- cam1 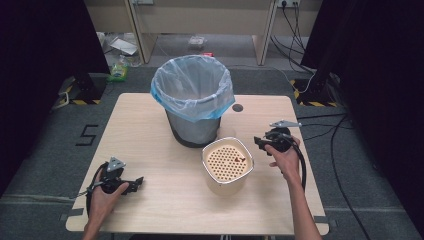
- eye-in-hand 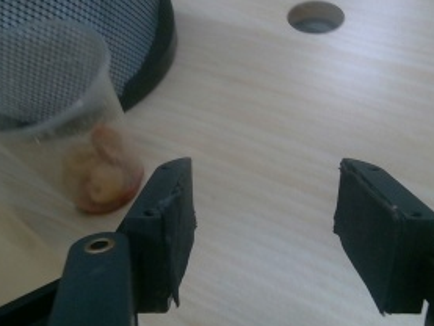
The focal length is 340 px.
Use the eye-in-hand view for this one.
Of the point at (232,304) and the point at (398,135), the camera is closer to the point at (232,304).
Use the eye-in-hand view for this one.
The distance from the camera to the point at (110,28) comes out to 22 centimeters.
